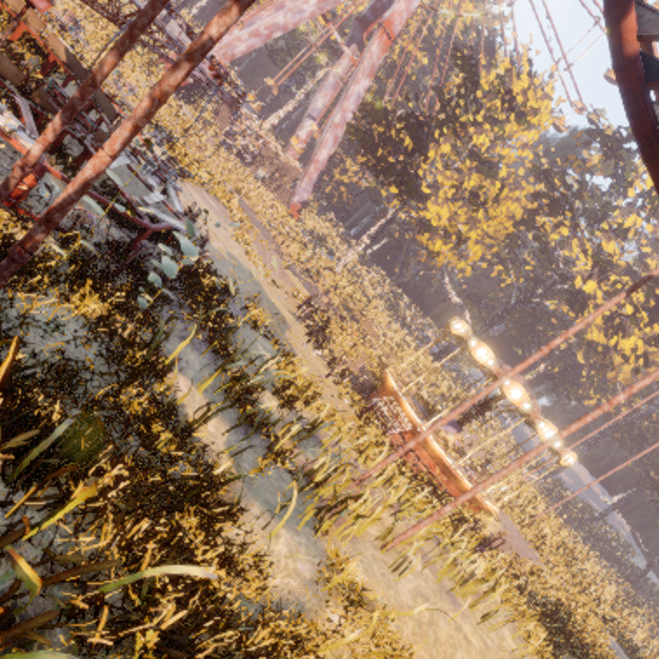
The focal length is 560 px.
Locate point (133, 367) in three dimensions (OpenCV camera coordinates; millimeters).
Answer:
(-3359, 669, 9055)

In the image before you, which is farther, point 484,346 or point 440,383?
point 440,383

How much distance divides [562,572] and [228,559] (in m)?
25.8

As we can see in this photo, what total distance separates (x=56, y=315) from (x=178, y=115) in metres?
32.4

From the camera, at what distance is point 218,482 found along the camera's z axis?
904 cm

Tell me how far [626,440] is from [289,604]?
71.8 metres

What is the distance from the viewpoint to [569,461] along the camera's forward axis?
23106 mm

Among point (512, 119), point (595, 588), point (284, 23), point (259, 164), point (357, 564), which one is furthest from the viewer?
point (259, 164)

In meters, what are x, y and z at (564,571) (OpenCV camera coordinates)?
(11.54, 12.24, 28.34)

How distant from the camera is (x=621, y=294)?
43.3ft

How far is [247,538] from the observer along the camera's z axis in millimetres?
8855

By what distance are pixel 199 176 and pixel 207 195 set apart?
51.3 inches

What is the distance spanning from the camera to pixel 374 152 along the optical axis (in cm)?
4246

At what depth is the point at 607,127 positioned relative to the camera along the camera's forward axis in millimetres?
51256

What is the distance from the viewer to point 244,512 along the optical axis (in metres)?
9.51

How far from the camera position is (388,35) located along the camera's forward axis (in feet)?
158

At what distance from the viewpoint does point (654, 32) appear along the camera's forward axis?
910cm

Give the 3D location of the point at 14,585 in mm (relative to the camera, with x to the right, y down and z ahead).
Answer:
(-1798, 1459, 2807)

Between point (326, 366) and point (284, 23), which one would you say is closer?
point (326, 366)

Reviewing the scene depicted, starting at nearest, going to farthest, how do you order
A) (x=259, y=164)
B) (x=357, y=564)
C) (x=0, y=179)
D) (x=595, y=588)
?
(x=357, y=564), (x=0, y=179), (x=595, y=588), (x=259, y=164)

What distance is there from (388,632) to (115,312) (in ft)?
25.1

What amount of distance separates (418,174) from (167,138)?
24.8m

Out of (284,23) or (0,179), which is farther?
(284,23)
